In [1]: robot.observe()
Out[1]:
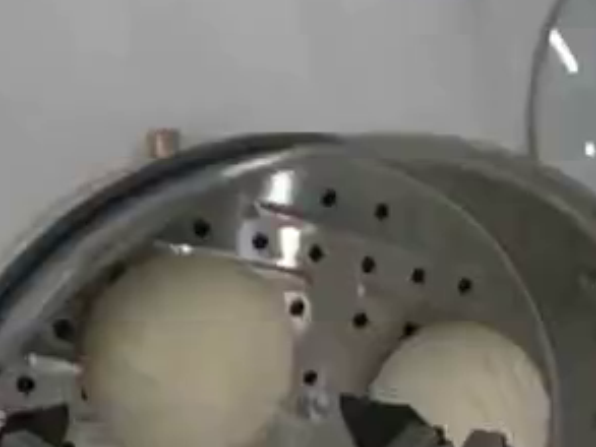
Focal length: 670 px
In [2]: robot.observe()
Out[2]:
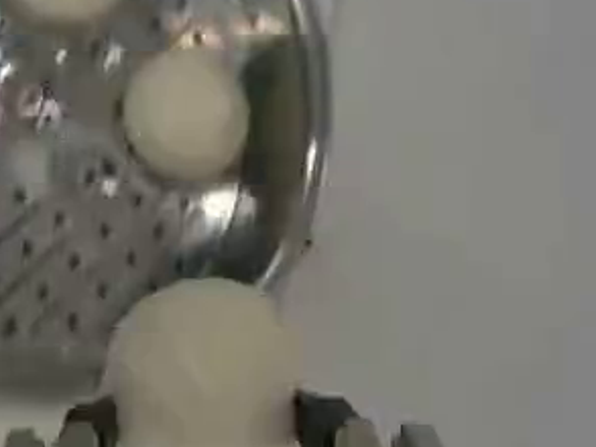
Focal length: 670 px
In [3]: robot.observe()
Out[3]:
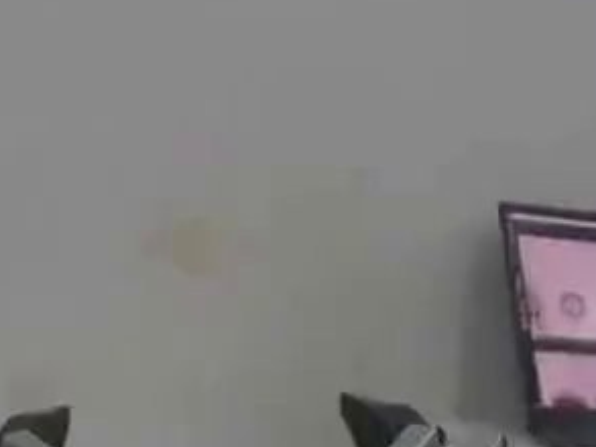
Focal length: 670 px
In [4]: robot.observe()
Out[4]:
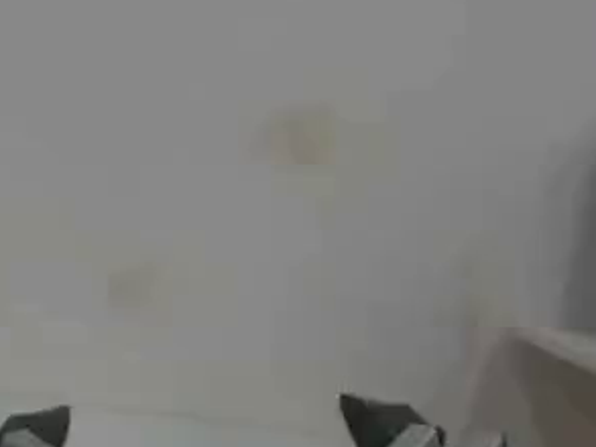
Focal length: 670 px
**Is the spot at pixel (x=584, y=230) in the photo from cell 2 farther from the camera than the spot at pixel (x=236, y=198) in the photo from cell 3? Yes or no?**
yes

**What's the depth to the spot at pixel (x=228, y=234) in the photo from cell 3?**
~0.733 meters

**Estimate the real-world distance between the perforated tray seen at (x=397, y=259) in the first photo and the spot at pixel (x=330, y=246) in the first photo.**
~0.032 meters

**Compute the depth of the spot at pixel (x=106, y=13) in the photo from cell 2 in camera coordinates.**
~0.370 meters

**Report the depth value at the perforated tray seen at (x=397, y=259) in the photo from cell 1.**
~0.286 meters

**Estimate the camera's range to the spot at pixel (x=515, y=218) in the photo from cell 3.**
~0.791 meters

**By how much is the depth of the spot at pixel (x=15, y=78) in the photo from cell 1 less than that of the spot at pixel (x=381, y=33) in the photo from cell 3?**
0.442 meters

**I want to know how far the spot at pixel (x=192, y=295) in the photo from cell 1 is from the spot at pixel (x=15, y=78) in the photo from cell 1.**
~0.216 meters

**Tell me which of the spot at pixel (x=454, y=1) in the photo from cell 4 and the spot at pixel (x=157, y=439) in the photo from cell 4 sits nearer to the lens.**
the spot at pixel (x=157, y=439) in the photo from cell 4

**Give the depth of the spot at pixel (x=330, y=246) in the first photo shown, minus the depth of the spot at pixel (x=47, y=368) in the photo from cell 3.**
-0.395 meters

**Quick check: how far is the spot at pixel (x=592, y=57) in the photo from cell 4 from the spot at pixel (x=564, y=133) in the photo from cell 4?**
~0.086 meters

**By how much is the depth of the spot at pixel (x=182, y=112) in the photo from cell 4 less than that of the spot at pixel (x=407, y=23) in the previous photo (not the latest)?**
0.117 meters

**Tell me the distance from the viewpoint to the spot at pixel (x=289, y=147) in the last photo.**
~0.721 meters

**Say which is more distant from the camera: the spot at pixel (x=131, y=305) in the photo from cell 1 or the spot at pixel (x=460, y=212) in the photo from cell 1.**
the spot at pixel (x=460, y=212) in the photo from cell 1

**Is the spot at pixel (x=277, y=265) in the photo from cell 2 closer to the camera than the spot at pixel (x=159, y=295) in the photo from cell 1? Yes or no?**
no

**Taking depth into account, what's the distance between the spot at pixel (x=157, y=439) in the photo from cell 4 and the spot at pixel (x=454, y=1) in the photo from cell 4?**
~0.552 meters

